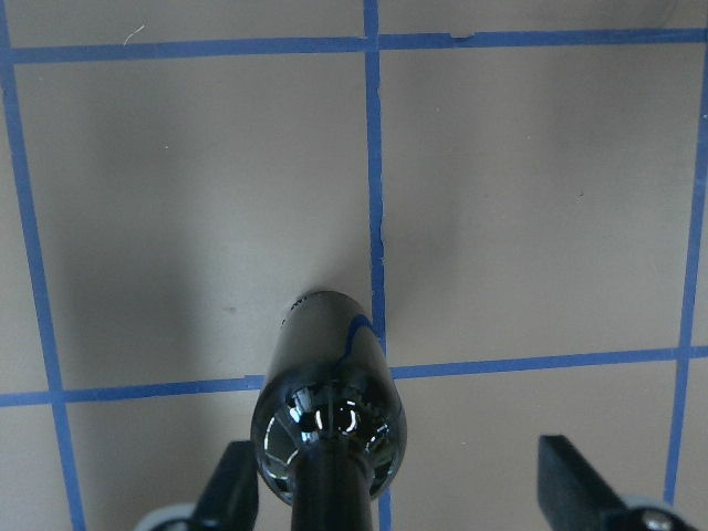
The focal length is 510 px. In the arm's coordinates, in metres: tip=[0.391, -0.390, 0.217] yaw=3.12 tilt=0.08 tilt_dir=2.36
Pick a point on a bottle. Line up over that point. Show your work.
Bottle: pixel (330, 437)
Going straight down, the gripper lands at: (371, 359)
Error right in the image ≈ -0.021 m
Error up in the image ≈ -0.018 m
Image right, in the arm's axes = (cos(yaw), sin(yaw)) = (cos(3.12), sin(3.12)) = (-1.000, 0.022)
Image up, in the arm's axes = (-sin(yaw), cos(yaw)) = (-0.022, -1.000)
Move = error right × image right + error up × image up = -0.021 × (-1.000, 0.022) + (-0.018) × (-0.022, -1.000) = (0.021, 0.018) m
Target = tip + move = (0.391, -0.390) + (0.021, 0.018) = (0.412, -0.372) m
Distance to move = √(0.021² + 0.018²) = 0.028 m
Already lined up (within 0.02 m)? 0.028 ≥ 0.02, so no
